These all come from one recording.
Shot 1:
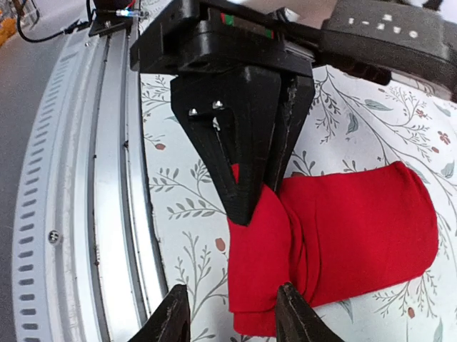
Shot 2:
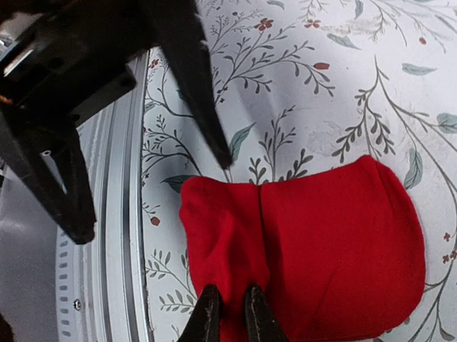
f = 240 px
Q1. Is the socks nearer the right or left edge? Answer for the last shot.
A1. right

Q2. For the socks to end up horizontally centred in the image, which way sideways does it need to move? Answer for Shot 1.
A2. left

